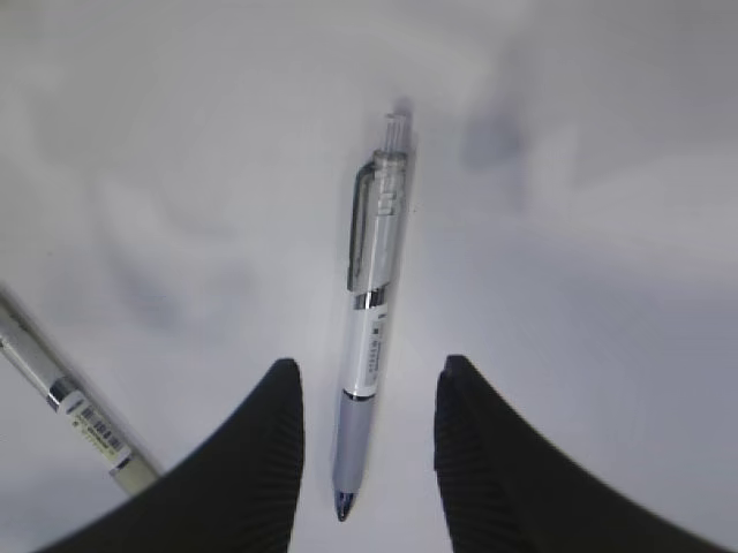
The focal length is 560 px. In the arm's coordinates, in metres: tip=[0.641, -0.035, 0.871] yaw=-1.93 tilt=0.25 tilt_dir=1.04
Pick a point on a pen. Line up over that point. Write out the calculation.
Pen: at (381, 179)
Where the gripper would land: (415, 251)
Gap right in the picture ≈ -0.012 m
Gap up in the picture ≈ 0.024 m
Picture right, in the arm's axes = (cos(yaw), sin(yaw)) = (cos(-1.93), sin(-1.93)) = (-0.352, -0.936)
Picture up, in the arm's axes = (-sin(yaw), cos(yaw)) = (0.936, -0.352)
Move = gap right · picture right + gap up · picture up = -0.012 · (-0.352, -0.936) + 0.024 · (0.936, -0.352) = (0.027, 0.003) m
Goal = tip + move = (0.641, -0.035) + (0.027, 0.003) = (0.668, -0.032) m
Distance to move = √(0.027² + 0.003²) = 0.027 m
Lined up before moving (within 0.02 m)? 0.027 ≥ 0.02, so no
